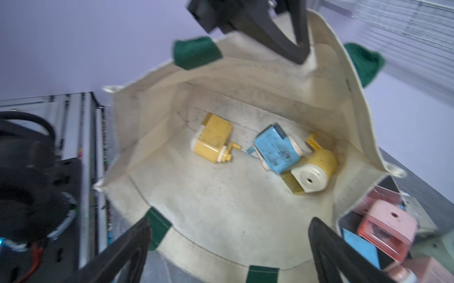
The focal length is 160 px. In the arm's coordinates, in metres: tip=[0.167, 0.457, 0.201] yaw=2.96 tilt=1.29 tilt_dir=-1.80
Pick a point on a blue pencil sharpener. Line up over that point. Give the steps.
Blue pencil sharpener: at (276, 148)
Spot straight below the gripper: (208, 277)
Gap right in the image ≈ 0.111 m
Gap up in the image ≈ 0.176 m
Image right, in the arm's axes = (cos(yaw), sin(yaw)) = (cos(2.96), sin(2.96)) = (-0.984, 0.181)
Image up, in the arm's axes = (-sin(yaw), cos(yaw)) = (-0.181, -0.984)
Move = gap right × image right + gap up × image up = 0.111 × (-0.984, 0.181) + 0.176 × (-0.181, -0.984) = (-0.141, -0.153) m
New position = tip + move = (0.167, 0.457) + (-0.141, -0.153) = (0.026, 0.304) m
Length of the move = √((-0.141)² + (-0.153)²) = 0.208 m
Lined up to begin with (within 0.02 m)? 0.208 ≥ 0.02, so no
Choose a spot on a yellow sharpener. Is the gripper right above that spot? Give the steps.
Yellow sharpener: at (208, 143)
Spot straight below the gripper: (208, 277)
Gap right in the image ≈ -0.019 m
Gap up in the image ≈ 0.193 m
Image right, in the arm's axes = (cos(yaw), sin(yaw)) = (cos(2.96), sin(2.96)) = (-0.984, 0.181)
Image up, in the arm's axes = (-sin(yaw), cos(yaw)) = (-0.181, -0.984)
Move = gap right × image right + gap up × image up = -0.019 × (-0.984, 0.181) + 0.193 × (-0.181, -0.984) = (-0.016, -0.193) m
New position = tip + move = (0.167, 0.457) + (-0.016, -0.193) = (0.151, 0.264) m
Length of the move = √((-0.016)² + (-0.193)²) = 0.194 m
Lined up (within 0.02 m)? 0.194 ≥ 0.02, so no
